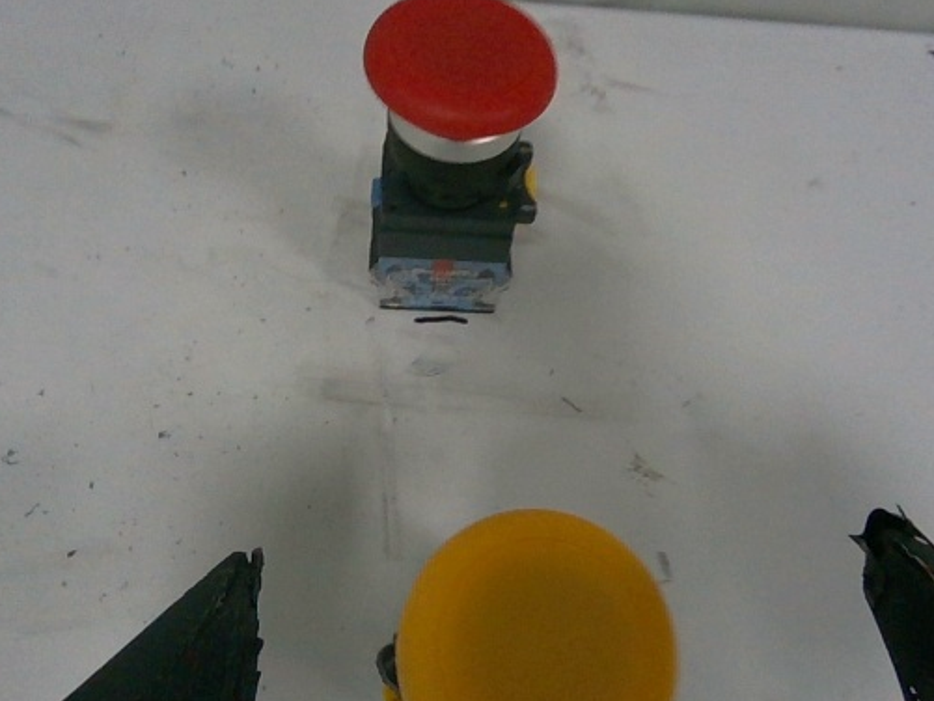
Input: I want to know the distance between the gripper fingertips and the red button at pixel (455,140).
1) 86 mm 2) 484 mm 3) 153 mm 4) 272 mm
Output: 1
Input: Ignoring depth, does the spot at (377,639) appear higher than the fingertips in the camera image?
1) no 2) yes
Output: 1
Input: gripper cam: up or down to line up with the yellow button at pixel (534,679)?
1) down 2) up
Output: 1
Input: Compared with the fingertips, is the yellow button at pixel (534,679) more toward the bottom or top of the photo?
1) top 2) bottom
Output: 2
